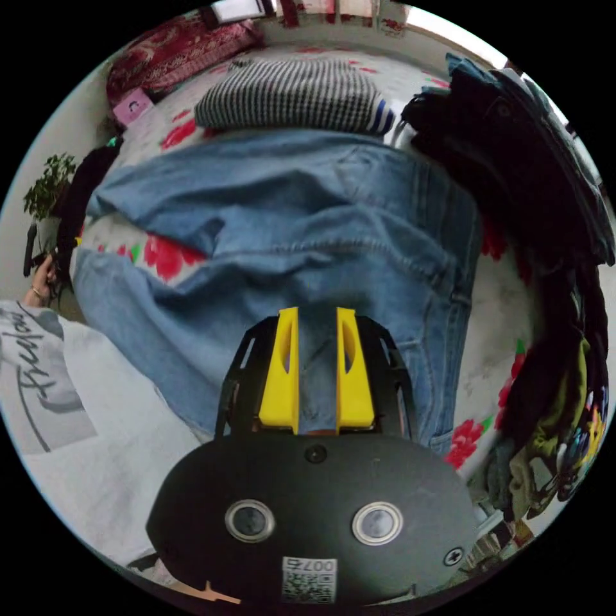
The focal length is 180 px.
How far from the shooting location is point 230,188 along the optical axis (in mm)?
241

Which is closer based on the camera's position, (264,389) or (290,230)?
(264,389)

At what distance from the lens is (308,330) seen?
20.7cm

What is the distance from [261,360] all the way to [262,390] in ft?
0.05

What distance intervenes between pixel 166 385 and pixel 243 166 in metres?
0.39

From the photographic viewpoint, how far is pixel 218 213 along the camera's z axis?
9.46 inches

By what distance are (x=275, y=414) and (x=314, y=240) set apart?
0.659ft

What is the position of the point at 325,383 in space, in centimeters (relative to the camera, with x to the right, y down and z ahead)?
(2.3, 8.3, 21.0)

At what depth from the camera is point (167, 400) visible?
0.751ft

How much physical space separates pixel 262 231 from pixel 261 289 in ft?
0.28

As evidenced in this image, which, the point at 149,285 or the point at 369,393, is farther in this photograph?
the point at 149,285

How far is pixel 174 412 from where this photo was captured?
230 mm

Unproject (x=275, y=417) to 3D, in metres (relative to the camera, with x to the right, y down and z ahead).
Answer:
(-0.011, 0.038, 0.061)

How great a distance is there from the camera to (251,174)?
0.24 metres

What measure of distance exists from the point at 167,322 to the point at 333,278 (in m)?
0.24

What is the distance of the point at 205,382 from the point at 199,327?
0.08 metres

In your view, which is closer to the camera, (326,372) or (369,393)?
(369,393)

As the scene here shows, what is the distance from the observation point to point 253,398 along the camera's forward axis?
0.219 ft

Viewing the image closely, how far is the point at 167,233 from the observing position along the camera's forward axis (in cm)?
24.6

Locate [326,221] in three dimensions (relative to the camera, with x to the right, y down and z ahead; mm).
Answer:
(27, -118, 212)

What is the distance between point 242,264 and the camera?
0.23 meters
